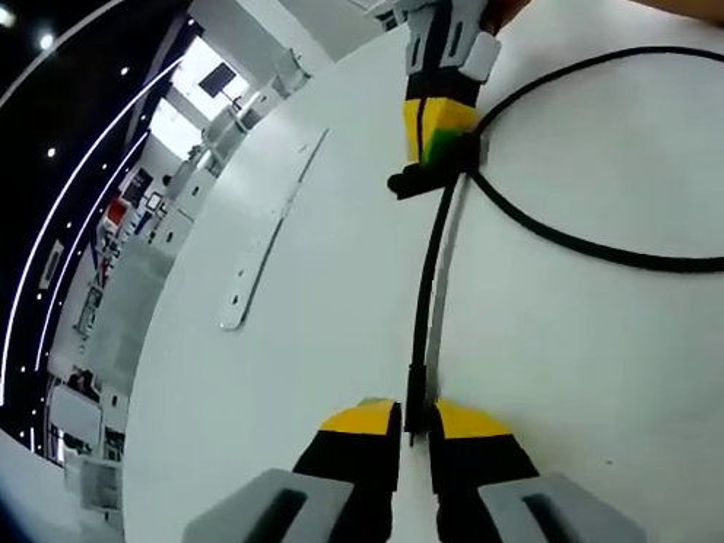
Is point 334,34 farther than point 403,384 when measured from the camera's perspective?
Yes

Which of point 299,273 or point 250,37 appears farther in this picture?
point 250,37

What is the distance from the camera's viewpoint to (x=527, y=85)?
6.58 inches

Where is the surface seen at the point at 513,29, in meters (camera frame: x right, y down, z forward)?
(0.157, -0.270, 0.233)

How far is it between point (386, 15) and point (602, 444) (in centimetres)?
253.9

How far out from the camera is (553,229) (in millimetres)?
116

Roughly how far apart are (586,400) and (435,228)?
0.11 meters

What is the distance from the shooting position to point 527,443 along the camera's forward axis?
0.09 metres

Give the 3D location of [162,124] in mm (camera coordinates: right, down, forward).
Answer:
(-4718, -3156, 5354)

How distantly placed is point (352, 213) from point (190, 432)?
288 millimetres

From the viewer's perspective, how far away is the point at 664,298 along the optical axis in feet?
0.24

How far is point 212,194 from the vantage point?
798 mm

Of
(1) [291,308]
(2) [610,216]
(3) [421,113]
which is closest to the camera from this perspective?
(2) [610,216]

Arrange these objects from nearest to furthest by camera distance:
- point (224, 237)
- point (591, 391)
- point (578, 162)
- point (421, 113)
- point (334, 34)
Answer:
1. point (591, 391)
2. point (578, 162)
3. point (421, 113)
4. point (224, 237)
5. point (334, 34)

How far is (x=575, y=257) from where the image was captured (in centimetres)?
10.7

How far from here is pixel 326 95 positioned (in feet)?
1.69

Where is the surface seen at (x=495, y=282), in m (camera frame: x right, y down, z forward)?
(0.060, 0.005, 0.130)

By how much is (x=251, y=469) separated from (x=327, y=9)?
5451mm

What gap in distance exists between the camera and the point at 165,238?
1.83 metres

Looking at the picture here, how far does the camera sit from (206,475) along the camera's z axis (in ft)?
0.70

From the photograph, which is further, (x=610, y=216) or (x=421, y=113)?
(x=421, y=113)

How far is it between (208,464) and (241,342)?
12.8cm
